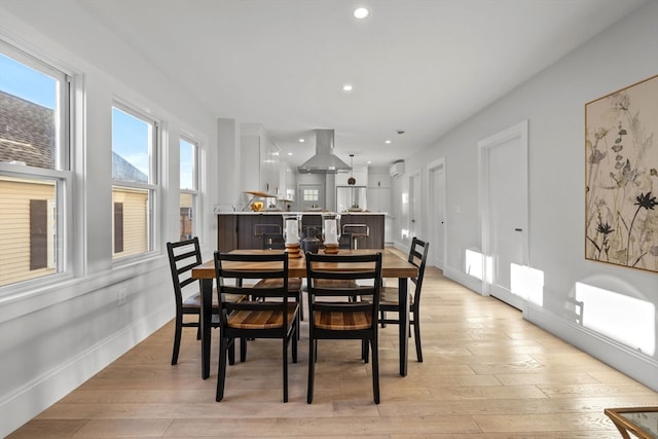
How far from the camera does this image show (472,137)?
4848mm

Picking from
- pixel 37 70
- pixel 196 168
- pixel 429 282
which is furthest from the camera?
pixel 429 282

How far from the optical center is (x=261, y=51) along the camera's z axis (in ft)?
9.50

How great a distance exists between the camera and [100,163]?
2.46m

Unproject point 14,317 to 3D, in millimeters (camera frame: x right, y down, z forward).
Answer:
(-1648, 512, 1747)

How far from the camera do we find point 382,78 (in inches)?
136

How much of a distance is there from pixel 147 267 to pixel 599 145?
155 inches

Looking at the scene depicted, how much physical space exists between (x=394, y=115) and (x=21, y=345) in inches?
178

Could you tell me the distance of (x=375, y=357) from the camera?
1930 millimetres

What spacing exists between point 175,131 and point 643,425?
13.4 ft

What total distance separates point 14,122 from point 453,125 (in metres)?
5.24

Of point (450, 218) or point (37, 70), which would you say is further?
point (450, 218)

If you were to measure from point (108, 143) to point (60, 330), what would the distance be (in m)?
1.35

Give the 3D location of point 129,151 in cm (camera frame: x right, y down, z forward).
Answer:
(-179, -61, 297)

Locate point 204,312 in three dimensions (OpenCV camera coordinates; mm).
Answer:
(-805, 596, 2145)

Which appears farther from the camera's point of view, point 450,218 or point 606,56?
point 450,218

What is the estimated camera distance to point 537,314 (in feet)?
11.0

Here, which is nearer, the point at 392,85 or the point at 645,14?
the point at 645,14

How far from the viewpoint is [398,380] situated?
88.0 inches

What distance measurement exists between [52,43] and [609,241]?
3988 mm

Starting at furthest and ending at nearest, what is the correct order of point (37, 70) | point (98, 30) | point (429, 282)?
point (429, 282), point (98, 30), point (37, 70)

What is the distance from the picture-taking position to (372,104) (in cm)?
429

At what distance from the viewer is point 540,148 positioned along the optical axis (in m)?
3.33
